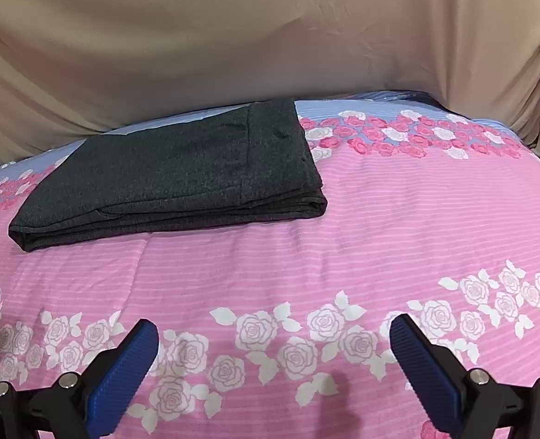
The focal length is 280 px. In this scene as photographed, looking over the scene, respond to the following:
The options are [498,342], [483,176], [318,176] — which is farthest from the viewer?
[483,176]

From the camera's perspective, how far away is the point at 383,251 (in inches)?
7.54

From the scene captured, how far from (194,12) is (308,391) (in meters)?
0.387

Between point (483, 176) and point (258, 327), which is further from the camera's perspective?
point (483, 176)

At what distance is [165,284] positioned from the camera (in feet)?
0.591

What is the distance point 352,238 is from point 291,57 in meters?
0.271

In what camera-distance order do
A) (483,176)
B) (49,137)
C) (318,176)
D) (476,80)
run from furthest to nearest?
(49,137) → (476,80) → (483,176) → (318,176)

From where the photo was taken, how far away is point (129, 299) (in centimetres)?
17.1

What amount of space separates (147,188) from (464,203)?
0.293 metres

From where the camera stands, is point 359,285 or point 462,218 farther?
point 462,218

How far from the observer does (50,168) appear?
0.377 metres

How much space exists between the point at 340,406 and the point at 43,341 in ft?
0.655

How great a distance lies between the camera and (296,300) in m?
0.166

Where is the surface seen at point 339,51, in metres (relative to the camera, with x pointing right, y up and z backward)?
(0.093, 0.233, -0.334)

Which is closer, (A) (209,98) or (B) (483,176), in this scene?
(B) (483,176)

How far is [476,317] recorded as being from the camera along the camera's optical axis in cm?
13.9

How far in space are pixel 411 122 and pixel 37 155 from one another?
72.0cm

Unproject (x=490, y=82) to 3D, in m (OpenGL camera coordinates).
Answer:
(0.342, 0.221, -0.305)

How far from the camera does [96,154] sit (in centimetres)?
29.8

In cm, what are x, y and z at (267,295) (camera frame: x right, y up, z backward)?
(-0.1, -4.6, -17.1)

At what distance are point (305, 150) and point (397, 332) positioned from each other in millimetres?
160

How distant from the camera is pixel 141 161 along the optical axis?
26.5 cm

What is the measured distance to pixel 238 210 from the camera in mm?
217
